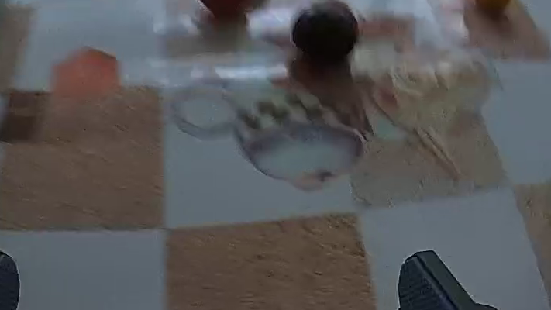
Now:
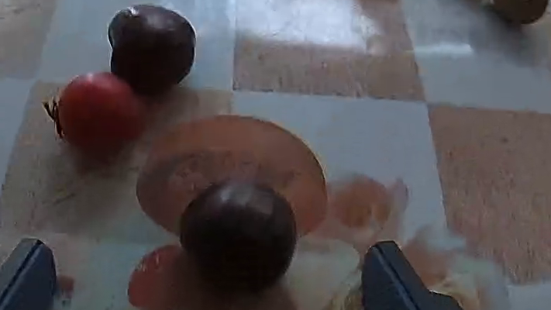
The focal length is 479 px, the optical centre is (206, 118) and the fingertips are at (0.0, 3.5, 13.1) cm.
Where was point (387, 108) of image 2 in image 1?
out of view
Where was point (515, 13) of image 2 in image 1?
out of view
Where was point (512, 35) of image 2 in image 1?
out of view
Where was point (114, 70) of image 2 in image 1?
out of view
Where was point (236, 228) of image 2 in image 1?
[325, 20]
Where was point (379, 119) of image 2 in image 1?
out of view
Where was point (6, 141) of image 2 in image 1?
[157, 19]
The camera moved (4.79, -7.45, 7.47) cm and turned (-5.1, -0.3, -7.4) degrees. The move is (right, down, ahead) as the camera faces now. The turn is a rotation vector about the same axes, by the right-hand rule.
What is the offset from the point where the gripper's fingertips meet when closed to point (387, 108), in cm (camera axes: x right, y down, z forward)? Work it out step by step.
In image 1: out of view, so can't triangulate
Depth by eye ~ 14.8 cm
Right of the camera ~ 5.9 cm
Down from the camera ~ -0.3 cm
Offset = (right, down, depth) - fingertips = (5.9, -0.3, 14.8) - (0.0, 3.5, 13.1) = (5.9, -3.8, 1.7) cm
Would closing now pinch that exact spot? no
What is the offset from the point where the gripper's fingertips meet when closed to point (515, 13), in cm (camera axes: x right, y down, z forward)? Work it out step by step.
In image 1: out of view, so can't triangulate
Depth by eye ~ 16.5 cm
Right of the camera ~ 12.8 cm
Down from the camera ~ -4.4 cm
Offset = (right, down, depth) - fingertips = (12.8, -4.4, 16.5) - (0.0, 3.5, 13.1) = (12.8, -7.9, 3.4) cm
Would closing now pinch that exact spot? no
